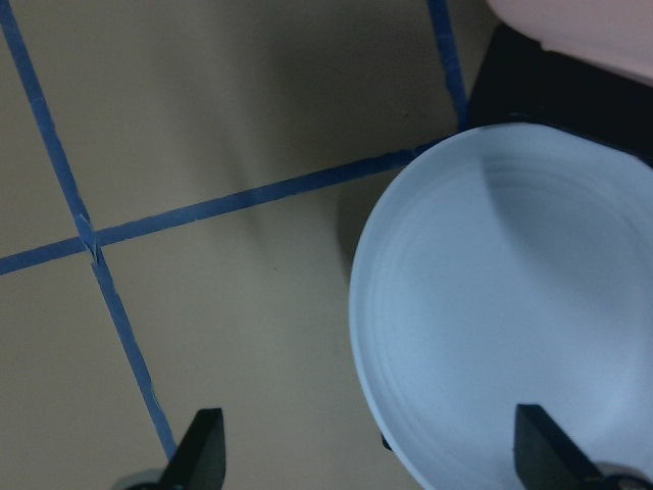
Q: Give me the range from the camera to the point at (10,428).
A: 0.31m
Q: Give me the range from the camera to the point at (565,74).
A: 0.25m
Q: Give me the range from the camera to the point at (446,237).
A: 0.26m
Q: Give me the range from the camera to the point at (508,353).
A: 0.27m
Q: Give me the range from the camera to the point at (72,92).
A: 0.27m
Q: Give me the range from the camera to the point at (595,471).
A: 0.11m
